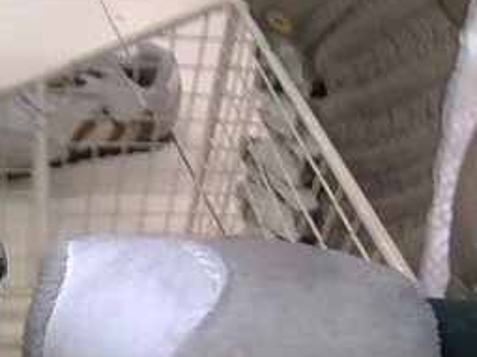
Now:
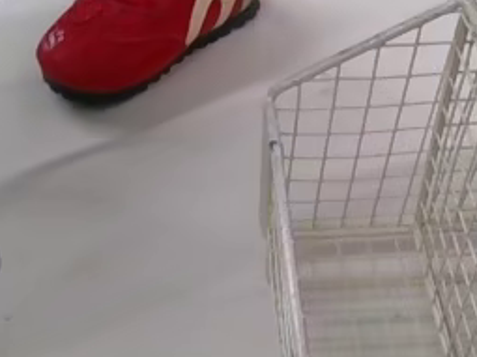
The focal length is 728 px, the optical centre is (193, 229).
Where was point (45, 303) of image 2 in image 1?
out of view
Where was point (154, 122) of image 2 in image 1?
out of view
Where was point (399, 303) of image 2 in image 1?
out of view
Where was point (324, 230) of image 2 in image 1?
out of view
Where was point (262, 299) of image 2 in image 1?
out of view
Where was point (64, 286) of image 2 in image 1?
out of view
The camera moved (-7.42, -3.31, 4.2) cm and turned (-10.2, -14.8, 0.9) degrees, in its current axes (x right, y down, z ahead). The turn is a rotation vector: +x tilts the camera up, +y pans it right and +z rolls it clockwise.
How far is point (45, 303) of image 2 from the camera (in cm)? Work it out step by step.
Match in image 1: out of view, so can't triangulate
Depth by eye ~ 33.7 cm
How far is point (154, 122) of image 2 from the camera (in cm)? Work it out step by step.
Match in image 1: out of view, so can't triangulate
Depth by eye ~ 41.8 cm
